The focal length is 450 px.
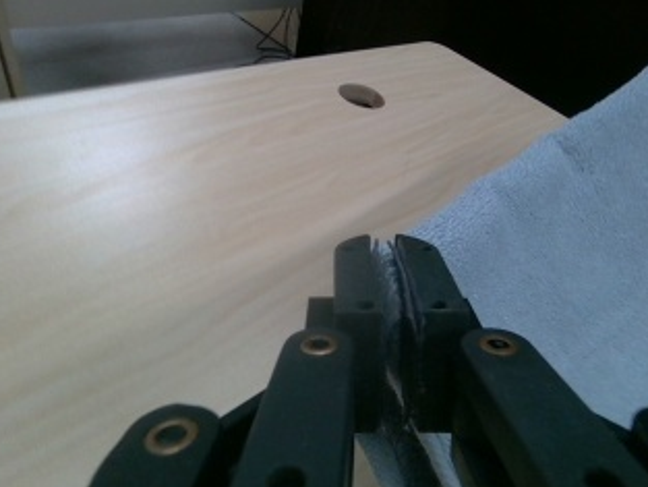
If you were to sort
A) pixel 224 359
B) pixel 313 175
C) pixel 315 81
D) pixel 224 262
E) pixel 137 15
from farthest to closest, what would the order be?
pixel 137 15 → pixel 315 81 → pixel 313 175 → pixel 224 262 → pixel 224 359

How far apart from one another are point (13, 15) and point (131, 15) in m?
0.326

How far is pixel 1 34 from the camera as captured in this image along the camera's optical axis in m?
1.150

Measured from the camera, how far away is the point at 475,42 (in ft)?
3.460

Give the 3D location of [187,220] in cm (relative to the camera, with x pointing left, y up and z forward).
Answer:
(8.5, 1.4, 28.2)

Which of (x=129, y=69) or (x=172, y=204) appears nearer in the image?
(x=172, y=204)

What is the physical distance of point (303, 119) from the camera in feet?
1.309

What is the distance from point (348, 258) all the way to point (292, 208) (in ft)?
0.709

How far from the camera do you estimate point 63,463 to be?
0.580 feet

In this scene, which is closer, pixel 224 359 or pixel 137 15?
pixel 224 359

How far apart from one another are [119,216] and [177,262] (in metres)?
0.049

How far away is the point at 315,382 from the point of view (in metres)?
0.064

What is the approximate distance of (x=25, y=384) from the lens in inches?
7.64

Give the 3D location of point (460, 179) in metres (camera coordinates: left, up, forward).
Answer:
(-0.120, 0.056, 0.391)

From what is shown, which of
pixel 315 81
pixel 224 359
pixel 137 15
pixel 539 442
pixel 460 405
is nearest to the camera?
pixel 539 442

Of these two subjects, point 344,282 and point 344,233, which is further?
point 344,233

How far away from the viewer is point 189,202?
0.966 feet

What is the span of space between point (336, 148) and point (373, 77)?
0.538ft

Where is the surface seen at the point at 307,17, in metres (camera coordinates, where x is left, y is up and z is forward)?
(0.049, 0.671, 1.335)

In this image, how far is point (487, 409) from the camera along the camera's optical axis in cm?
6.0

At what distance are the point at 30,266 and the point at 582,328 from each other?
28.8 cm

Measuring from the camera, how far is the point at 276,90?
0.425m

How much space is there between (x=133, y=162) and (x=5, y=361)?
0.501 feet
